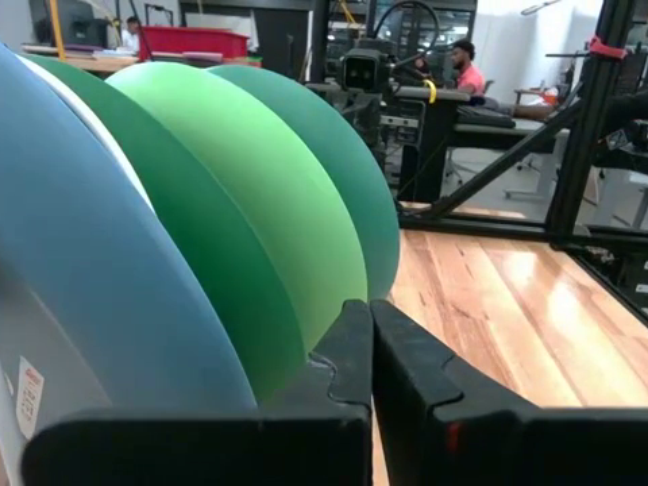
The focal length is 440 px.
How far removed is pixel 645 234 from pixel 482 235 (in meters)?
0.296

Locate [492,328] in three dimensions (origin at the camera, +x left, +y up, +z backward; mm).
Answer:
(-187, -95, -481)

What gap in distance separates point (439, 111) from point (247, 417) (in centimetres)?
121.8

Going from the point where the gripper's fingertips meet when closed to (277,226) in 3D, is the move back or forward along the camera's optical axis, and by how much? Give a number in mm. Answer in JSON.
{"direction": "forward", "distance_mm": 94}

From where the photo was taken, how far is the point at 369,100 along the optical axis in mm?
566

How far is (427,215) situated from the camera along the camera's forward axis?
79.2 centimetres

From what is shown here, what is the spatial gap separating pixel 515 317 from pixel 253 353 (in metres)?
0.417

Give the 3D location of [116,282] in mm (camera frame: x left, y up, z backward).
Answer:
(56, -11, -119)

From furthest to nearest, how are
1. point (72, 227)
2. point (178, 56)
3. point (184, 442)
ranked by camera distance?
point (178, 56) → point (72, 227) → point (184, 442)

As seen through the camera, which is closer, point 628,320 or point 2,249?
point 2,249

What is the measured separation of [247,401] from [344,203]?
0.148 m

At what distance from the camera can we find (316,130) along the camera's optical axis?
264mm

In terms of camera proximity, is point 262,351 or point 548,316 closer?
point 262,351

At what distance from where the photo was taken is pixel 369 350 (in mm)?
77

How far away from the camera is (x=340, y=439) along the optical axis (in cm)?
3.3

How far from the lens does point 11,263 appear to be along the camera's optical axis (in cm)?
11.9

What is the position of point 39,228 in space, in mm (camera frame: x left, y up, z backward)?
(75, 4, -116)

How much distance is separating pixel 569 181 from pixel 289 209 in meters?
0.675

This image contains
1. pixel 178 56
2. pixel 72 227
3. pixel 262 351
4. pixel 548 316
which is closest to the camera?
pixel 72 227

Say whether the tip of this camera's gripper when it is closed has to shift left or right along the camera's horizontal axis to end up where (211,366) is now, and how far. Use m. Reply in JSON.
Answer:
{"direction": "left", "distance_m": 0.045}

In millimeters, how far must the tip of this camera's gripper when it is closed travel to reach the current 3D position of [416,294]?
450

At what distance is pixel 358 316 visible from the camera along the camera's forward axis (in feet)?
0.306

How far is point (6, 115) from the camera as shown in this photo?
0.367 ft

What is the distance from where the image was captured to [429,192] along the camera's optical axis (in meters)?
1.237

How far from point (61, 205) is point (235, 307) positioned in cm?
7.8

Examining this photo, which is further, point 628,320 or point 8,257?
point 628,320

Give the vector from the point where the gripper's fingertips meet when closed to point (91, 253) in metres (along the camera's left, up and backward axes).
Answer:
(0.074, 0.017, -0.008)
